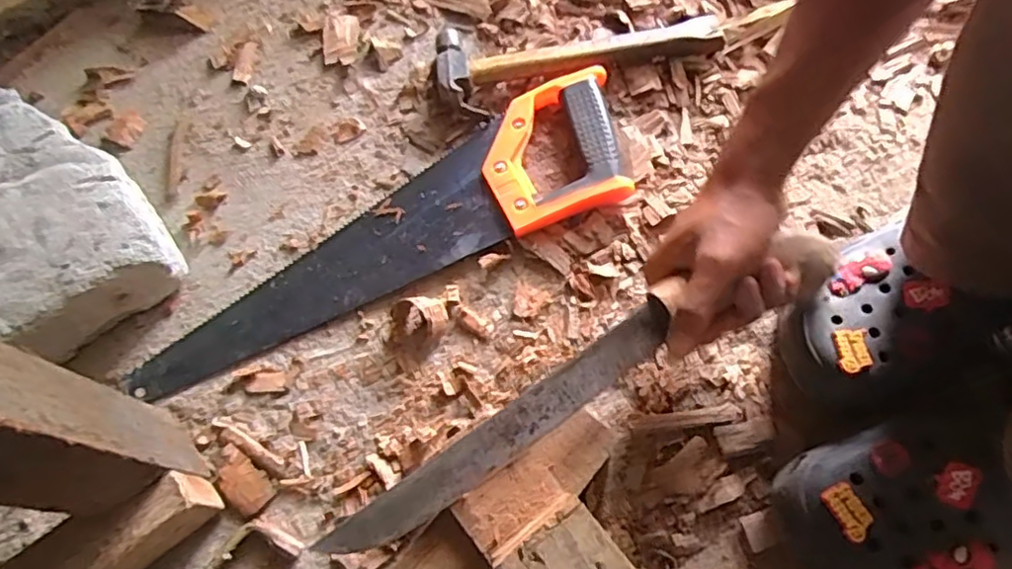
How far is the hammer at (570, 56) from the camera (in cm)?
56.4
